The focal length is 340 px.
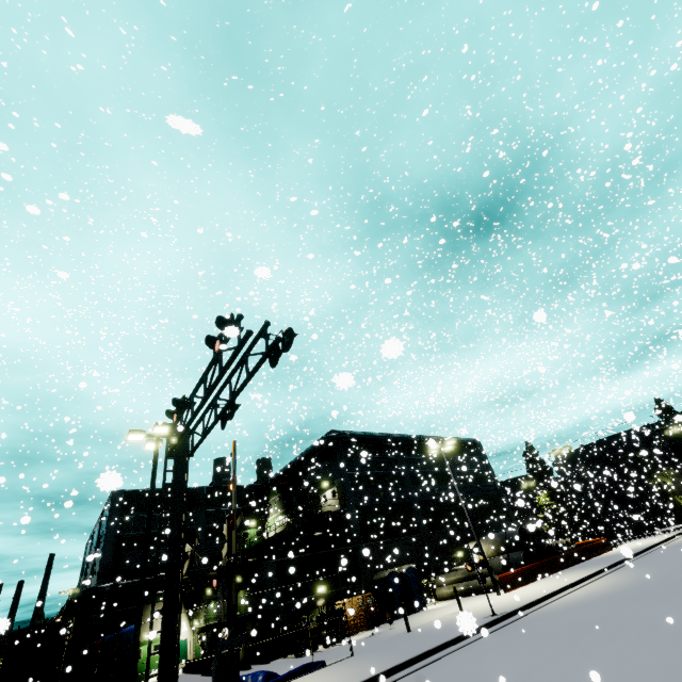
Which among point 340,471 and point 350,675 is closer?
point 350,675

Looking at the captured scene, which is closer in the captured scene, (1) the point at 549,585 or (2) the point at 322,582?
(1) the point at 549,585

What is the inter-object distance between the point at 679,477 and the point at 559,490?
14.2 m

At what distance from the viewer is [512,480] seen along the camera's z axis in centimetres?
6256

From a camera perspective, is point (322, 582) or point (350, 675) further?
point (322, 582)

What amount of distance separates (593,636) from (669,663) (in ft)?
11.9

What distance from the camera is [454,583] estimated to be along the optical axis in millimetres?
28453

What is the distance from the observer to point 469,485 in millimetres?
40594

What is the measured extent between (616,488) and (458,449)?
2524 cm

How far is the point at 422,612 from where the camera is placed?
2491cm

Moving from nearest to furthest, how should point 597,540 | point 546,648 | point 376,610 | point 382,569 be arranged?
1. point 546,648
2. point 376,610
3. point 382,569
4. point 597,540

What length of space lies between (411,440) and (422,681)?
27.3 meters

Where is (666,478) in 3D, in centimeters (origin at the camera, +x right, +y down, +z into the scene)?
(4290, 1819, 4494)

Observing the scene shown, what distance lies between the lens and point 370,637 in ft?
64.4

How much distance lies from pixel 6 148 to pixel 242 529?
43.3 metres

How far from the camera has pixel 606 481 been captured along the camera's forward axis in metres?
49.2

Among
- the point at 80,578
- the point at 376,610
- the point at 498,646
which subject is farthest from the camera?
the point at 80,578

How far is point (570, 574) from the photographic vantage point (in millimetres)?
22625

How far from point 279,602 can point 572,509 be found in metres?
50.1

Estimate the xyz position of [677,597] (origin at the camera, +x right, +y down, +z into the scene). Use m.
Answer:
(11.78, 8.98, 11.95)

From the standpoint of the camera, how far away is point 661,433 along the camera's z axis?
160 ft

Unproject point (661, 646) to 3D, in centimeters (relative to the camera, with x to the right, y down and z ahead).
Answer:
(763, 727, 812)

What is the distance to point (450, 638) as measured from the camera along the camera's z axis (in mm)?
13070
